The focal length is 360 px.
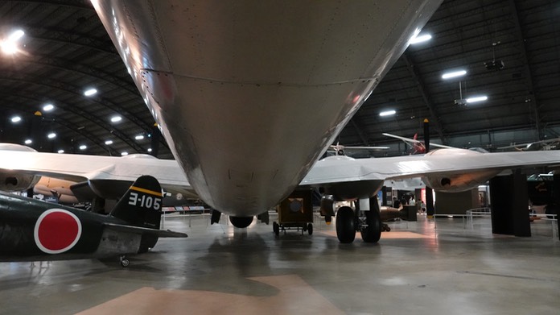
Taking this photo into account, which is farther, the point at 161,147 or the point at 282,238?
the point at 161,147

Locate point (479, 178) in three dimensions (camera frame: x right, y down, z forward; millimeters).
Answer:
(5330, 560, 9727)

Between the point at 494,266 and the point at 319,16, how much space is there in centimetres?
635

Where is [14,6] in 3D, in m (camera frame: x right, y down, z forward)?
(-15.75, -8.94, 21.59)

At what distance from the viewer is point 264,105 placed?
2209mm

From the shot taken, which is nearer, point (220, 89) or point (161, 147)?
point (220, 89)

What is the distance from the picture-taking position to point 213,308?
394cm

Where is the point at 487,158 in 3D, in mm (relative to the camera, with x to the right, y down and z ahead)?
(5047, 20, 8852)

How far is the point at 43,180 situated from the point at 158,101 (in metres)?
24.7

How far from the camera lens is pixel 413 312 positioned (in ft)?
12.4

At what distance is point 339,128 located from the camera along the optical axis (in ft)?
10.3

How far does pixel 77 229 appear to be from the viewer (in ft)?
17.5

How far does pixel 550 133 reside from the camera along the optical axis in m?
31.8

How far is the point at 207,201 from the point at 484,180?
25.1 ft

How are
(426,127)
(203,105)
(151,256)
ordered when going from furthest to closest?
1. (426,127)
2. (151,256)
3. (203,105)

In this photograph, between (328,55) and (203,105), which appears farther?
(203,105)

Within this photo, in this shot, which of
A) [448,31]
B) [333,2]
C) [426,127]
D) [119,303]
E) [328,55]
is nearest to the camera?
[333,2]

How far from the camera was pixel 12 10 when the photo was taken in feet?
71.6

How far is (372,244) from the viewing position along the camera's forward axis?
955 centimetres

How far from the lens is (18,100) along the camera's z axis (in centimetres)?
4069

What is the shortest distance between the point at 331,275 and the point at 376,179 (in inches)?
138

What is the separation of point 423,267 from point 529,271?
5.26ft

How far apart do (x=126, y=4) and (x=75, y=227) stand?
4.63 meters
